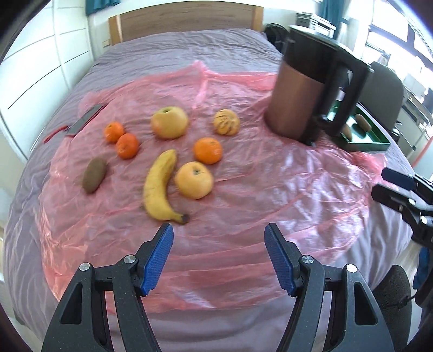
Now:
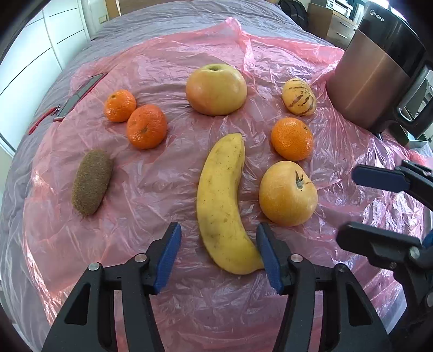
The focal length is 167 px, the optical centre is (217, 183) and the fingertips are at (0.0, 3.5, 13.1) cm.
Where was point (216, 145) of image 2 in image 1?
[159, 156]
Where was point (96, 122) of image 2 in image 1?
[99, 141]
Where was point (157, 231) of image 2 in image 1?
[125, 198]
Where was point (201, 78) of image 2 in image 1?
[157, 117]
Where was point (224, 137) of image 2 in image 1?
[165, 151]
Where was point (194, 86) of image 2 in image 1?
[154, 122]
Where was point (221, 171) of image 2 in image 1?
[157, 167]
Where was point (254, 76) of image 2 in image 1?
[198, 111]
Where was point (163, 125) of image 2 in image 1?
[136, 146]
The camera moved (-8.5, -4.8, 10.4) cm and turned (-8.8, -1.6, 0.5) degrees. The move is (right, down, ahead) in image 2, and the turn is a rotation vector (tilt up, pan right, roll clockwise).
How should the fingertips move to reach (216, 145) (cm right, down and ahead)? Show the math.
Match in image 1: (159, 156)
Lens distortion: too large to triangulate
Depth by eye ~ 14.3 cm
Right of the camera = (x - centre x) * depth / focal length = (216 - 217) * 14.3 / 167 = -0.1 cm
Down from the camera = (y - centre y) * depth / focal length = (145 - 183) * 14.3 / 167 = -3.3 cm
Offset = (right, down, depth) - fingertips = (-0.1, -3.3, 14.3) - (0.0, 3.5, 13.1) = (-0.1, -6.8, 1.2) cm
Is that point where the fingertips would close? no
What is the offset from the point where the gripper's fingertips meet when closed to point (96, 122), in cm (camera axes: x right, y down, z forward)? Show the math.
Match in image 1: (99, 141)
Lens distortion: too large to triangulate
Depth by eye ~ 17.4 cm
Right of the camera ~ -16.6 cm
Down from the camera ~ -8.3 cm
Offset = (right, down, depth) - fingertips = (-16.6, -8.3, 17.4) - (0.0, 3.5, 13.1) = (-16.6, -11.8, 4.3) cm
Is that point where the fingertips would close? no
